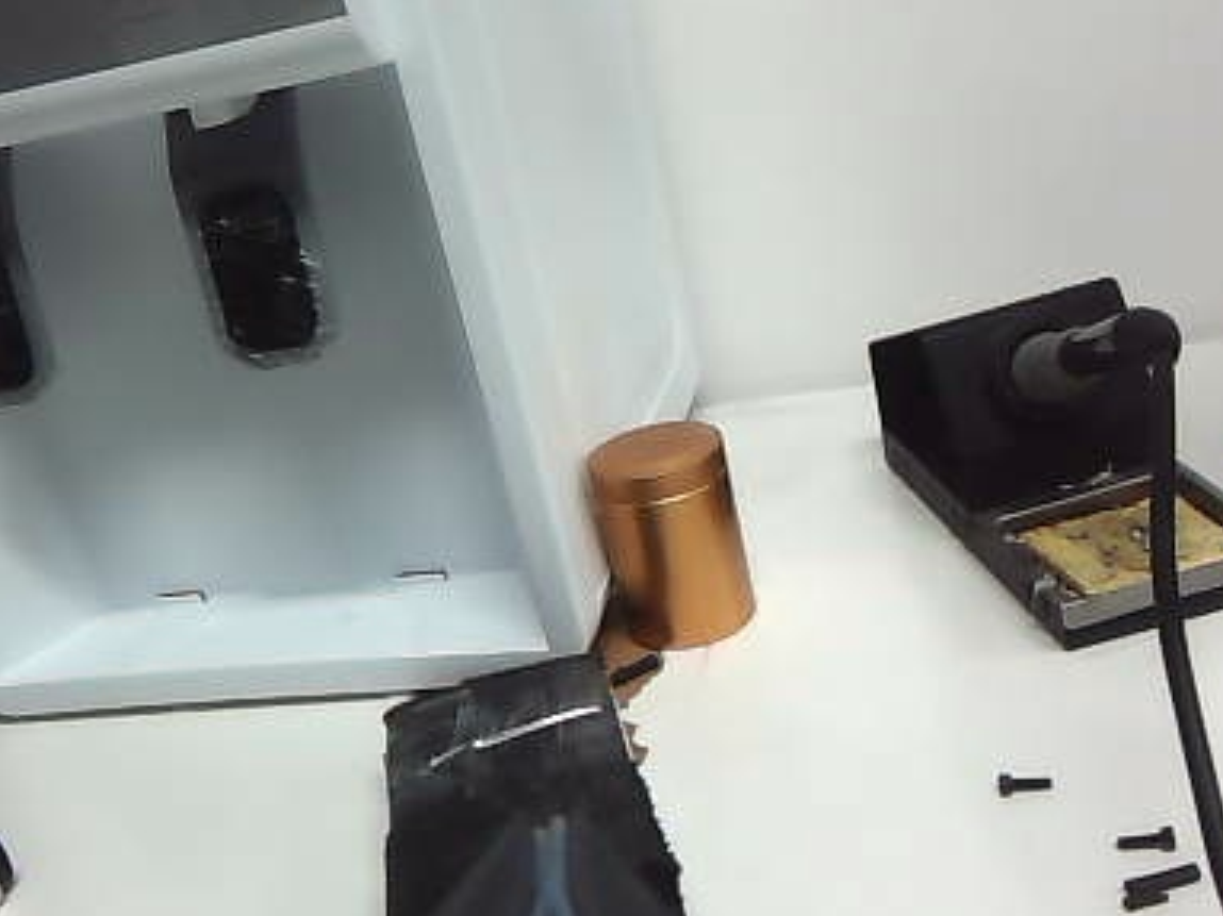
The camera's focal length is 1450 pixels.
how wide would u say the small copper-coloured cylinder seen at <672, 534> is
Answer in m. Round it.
0.04 m.
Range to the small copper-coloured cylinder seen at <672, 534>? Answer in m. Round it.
0.46 m.
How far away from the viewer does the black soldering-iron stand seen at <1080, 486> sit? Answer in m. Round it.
0.49 m.
